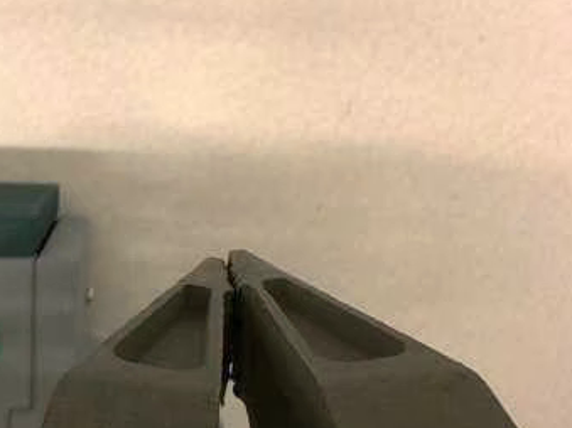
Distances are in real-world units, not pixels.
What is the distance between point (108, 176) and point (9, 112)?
0.138 feet

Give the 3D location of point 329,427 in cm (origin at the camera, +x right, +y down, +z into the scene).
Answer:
(0.4, 2.3, 8.0)

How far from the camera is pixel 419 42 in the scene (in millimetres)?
270

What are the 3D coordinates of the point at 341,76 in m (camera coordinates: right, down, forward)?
(0.020, -0.051, 0.266)

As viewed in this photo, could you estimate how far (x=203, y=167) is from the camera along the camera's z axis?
10.23 inches

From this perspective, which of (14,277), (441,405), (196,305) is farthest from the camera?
(14,277)

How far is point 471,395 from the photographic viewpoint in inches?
3.31

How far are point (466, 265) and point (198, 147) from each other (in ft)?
0.369

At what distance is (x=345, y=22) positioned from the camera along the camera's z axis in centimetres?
26.3

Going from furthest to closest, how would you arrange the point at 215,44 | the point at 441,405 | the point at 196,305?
1. the point at 215,44
2. the point at 196,305
3. the point at 441,405

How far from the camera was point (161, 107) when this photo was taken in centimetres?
25.3

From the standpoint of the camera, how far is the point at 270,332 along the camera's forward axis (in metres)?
0.106

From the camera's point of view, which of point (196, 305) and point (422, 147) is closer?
point (196, 305)

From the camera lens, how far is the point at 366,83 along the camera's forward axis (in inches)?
10.56

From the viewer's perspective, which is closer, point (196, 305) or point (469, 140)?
point (196, 305)

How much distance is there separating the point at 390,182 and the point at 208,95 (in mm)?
76

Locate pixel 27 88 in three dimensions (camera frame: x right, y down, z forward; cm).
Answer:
(-9.1, -4.4, 24.2)

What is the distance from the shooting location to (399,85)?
0.271 metres

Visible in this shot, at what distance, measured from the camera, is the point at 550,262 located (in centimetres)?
29.5

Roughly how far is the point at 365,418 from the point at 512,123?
22.5 centimetres

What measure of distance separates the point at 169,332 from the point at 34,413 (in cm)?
9.4

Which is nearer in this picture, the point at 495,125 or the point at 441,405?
the point at 441,405

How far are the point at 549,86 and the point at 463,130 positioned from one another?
0.037m
